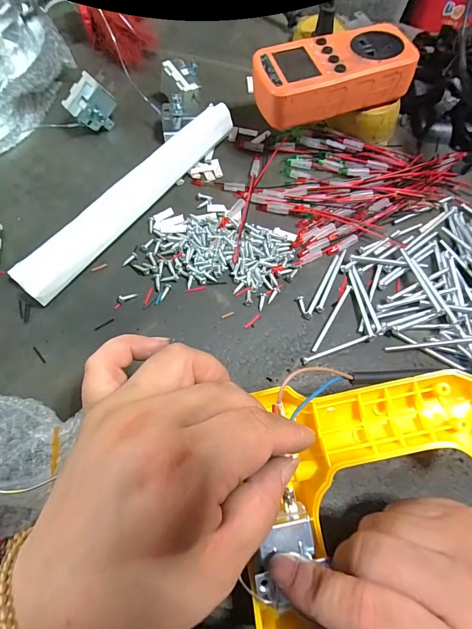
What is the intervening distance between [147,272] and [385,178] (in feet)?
0.724

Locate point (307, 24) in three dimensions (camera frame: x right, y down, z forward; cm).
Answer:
(7.6, -30.6, 36.5)

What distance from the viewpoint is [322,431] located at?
0.644 feet

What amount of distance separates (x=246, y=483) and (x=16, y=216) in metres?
0.278

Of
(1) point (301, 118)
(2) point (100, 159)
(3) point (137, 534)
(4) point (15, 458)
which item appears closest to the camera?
(3) point (137, 534)

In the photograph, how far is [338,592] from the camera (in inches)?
5.15

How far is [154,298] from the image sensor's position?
258mm

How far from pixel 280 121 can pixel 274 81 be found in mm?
28

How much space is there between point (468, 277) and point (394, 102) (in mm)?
166

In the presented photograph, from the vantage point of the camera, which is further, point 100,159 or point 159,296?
point 100,159

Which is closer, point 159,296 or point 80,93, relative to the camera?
point 159,296

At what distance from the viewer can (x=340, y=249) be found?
0.281 meters

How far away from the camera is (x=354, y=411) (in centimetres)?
19.9

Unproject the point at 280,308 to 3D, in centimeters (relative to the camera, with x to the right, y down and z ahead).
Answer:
(3.3, -0.5, 26.0)

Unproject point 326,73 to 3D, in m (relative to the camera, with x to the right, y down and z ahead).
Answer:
(0.071, -0.190, 0.274)

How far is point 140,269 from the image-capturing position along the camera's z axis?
26.8 cm

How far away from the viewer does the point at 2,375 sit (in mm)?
232

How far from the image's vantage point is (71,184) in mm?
307

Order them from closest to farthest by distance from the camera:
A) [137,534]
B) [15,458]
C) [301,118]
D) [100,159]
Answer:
[137,534] < [15,458] < [301,118] < [100,159]

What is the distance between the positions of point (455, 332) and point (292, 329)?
0.116m

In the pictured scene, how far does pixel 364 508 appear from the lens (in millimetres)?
206

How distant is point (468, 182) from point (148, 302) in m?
0.308

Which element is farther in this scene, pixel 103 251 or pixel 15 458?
pixel 103 251
